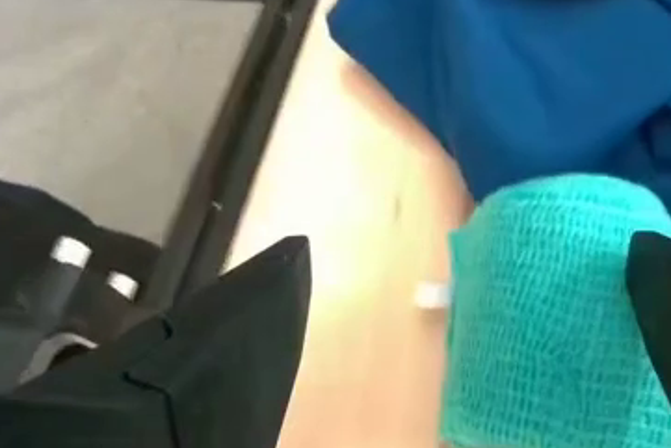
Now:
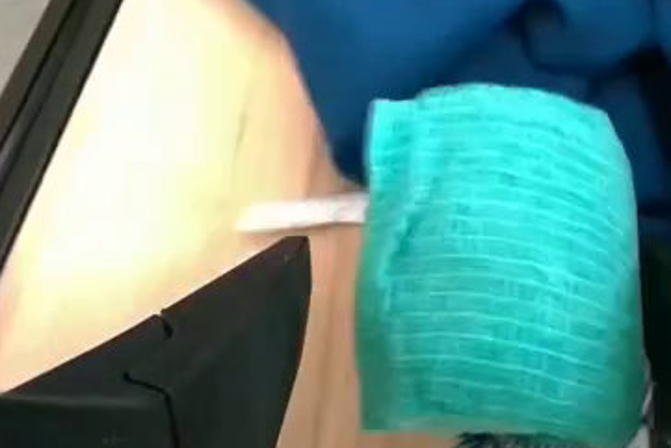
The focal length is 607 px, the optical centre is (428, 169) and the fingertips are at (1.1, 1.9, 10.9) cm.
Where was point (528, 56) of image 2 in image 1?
[651, 154]
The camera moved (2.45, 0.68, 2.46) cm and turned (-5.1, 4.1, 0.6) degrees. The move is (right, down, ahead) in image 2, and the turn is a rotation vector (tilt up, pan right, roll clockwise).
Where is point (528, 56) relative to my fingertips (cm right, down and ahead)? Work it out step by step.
Match in image 1: (651, 154)
Lens distortion: small
With the camera's turn undone = (651, 154) rotated by (5.1, -4.1, -0.6) degrees = (604, 99)
Shift in x = 604 - 528 = 76 px
Pixels from centre = 604 - 428 = 176 px
Depth = (focal length * move right - pixels from centre * move ahead) / shift = (607 * 2.45 - 176 * 2.46) / 76 = (1487.15 - 432.96) / 76 = 1054.19 / 76 = 13.9 cm
Right of the camera = (x - centre x) * depth / focal length = (528 - 428) * 13.9 / 607 = 2.3 cm
Down from the camera = (y - centre y) * depth / focal length = (56 - 169) * 13.9 / 607 = -2.6 cm
From the fingertips = (right, down, depth) - fingertips = (2.3, -2.6, 13.9) - (1.1, 1.9, 10.9) = (1.2, -4.5, 3.0) cm
Between the fingers? no
